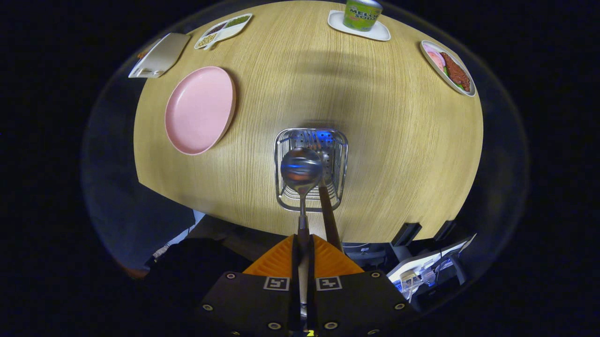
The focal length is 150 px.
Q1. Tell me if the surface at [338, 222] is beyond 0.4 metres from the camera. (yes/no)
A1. No

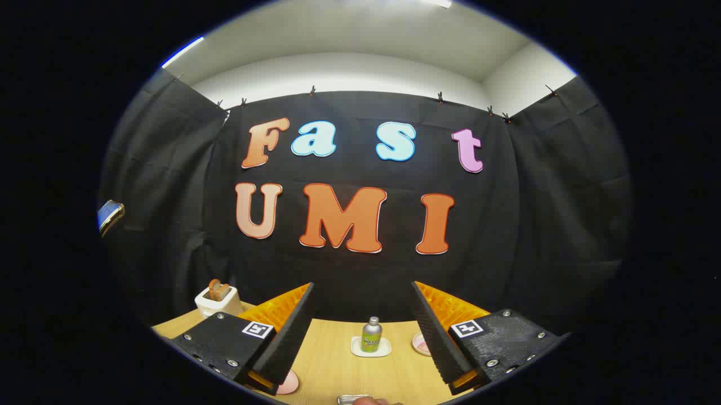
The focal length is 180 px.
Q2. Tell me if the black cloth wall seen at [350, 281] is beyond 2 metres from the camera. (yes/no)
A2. No

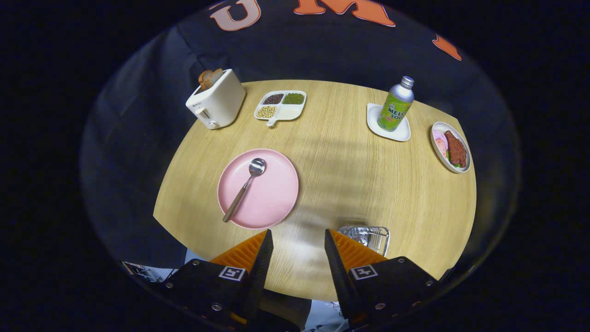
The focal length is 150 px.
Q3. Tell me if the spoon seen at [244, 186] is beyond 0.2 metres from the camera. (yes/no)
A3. Yes

